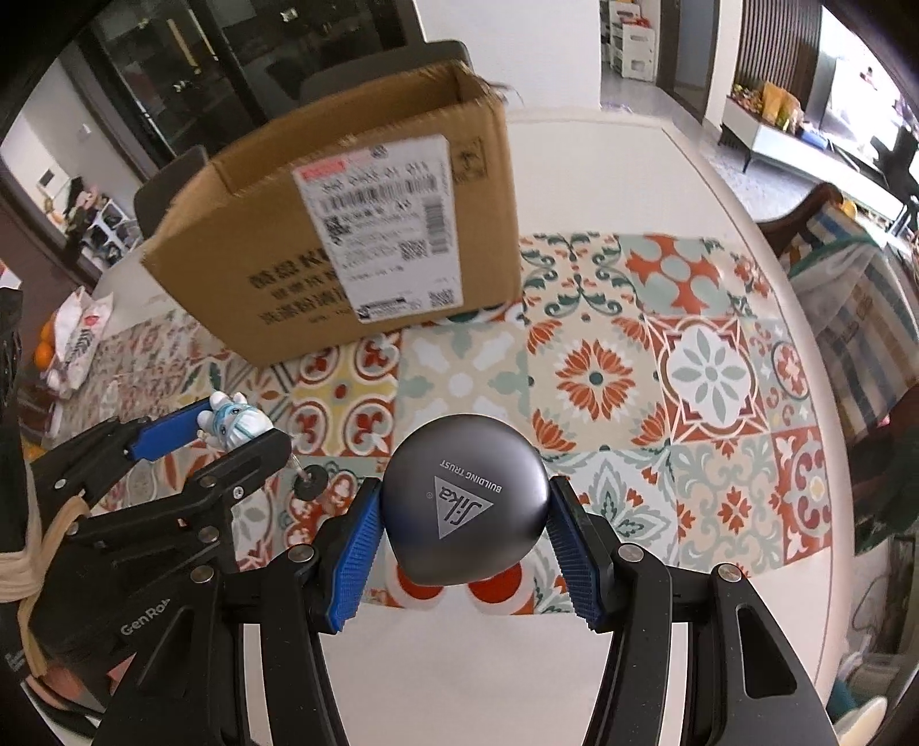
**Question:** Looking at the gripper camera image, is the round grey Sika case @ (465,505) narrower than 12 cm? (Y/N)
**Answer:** Y

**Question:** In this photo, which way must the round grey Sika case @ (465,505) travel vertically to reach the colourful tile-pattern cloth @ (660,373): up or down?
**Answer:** up

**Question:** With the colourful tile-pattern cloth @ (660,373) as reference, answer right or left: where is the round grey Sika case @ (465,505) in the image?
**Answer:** left

